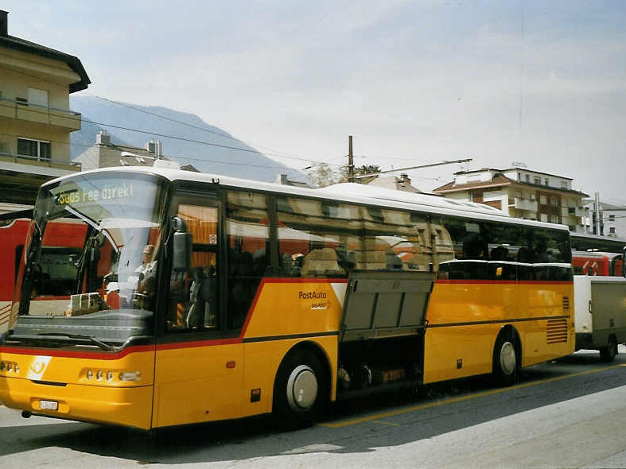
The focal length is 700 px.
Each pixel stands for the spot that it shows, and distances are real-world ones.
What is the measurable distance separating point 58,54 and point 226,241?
6.05m

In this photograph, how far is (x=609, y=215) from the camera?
824 inches

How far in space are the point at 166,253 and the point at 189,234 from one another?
13.0 inches

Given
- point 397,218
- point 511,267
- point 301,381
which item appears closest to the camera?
point 301,381

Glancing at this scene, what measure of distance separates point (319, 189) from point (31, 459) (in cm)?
480

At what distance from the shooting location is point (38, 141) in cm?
1474

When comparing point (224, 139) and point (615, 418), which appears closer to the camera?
point (615, 418)

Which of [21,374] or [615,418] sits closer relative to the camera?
[21,374]

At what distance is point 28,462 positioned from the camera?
687 cm

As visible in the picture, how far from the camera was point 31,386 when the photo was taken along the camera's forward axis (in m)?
7.26

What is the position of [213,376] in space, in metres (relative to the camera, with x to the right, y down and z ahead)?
(-1.05, 1.50, 7.39)

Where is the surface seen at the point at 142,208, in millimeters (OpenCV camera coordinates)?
(-1737, -264, 7144)

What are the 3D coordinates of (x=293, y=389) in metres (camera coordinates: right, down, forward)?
(-0.23, 1.87, 8.39)

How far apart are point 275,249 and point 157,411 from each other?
2.42 m

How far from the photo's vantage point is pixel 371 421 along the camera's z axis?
9.02 meters

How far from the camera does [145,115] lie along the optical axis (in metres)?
13.5

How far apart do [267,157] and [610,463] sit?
9.01m

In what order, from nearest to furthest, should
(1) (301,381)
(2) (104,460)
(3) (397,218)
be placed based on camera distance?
1. (2) (104,460)
2. (1) (301,381)
3. (3) (397,218)

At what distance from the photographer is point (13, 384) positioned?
24.5 feet

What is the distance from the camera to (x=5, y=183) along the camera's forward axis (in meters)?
13.7

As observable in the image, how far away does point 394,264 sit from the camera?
9887mm

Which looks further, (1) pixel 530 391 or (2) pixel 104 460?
(1) pixel 530 391

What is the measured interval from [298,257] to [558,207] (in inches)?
418
